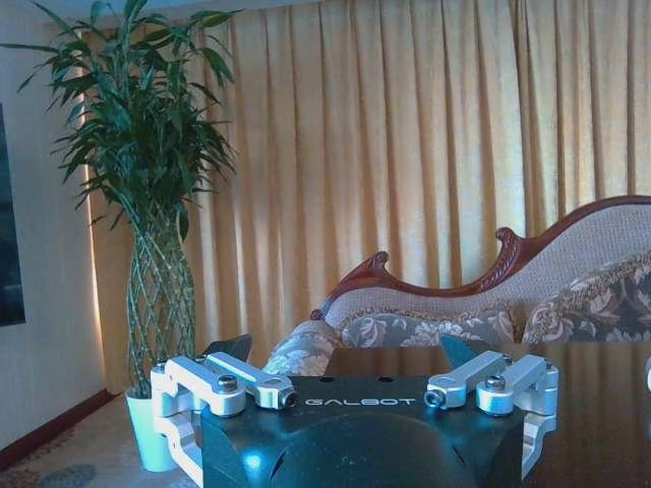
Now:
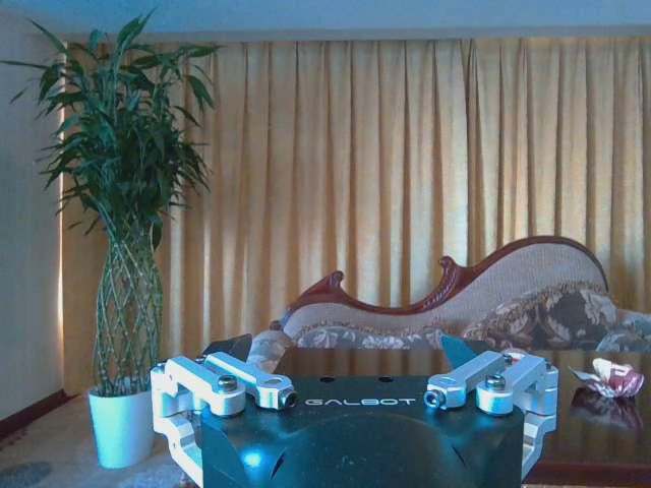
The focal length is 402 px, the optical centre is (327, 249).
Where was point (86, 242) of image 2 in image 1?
[115, 237]
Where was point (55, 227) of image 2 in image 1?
[81, 222]
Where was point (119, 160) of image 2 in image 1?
[136, 145]
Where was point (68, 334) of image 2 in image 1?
[107, 333]
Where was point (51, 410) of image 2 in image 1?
[96, 409]
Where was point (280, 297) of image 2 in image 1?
[319, 284]
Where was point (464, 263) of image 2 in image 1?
[523, 235]
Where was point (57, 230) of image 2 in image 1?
[87, 227]
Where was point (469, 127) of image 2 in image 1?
[520, 80]
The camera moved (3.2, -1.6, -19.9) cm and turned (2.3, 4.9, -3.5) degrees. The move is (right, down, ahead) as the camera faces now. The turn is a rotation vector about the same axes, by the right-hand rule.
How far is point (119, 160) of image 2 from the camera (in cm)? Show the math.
In image 1: (136, 145)
Lens distortion: small
With the camera's turn undone = (136, 145) rotated by (-2.3, -4.9, 3.5) degrees = (101, 145)
Disparity in x = 101 - 119 = -18 px
Pixels from centre = 101 - 327 = -226 px
Depth = (focal length * move right - pixels from centre * move ahead) / disparity = (402 * 3.2 - (-226) * (-19.9)) / (-18) = (1286.4 - 4497.4) / (-18) = -3211 / (-18) = 178.4 cm
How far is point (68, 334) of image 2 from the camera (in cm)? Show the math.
In image 1: (107, 333)
Lens distortion: small
With the camera's turn undone = (107, 333) rotated by (-2.3, -4.9, 3.5) degrees = (52, 339)
Disparity in x = 52 - 68 = -16 px
Pixels from centre = 52 - 327 = -275 px
Depth = (focal length * move right - pixels from centre * move ahead) / disparity = (402 * 3.2 - (-275) * (-19.9)) / (-16) = (1286.4 - 5472.5) / (-16) = -4186.1 / (-16) = 261.6 cm
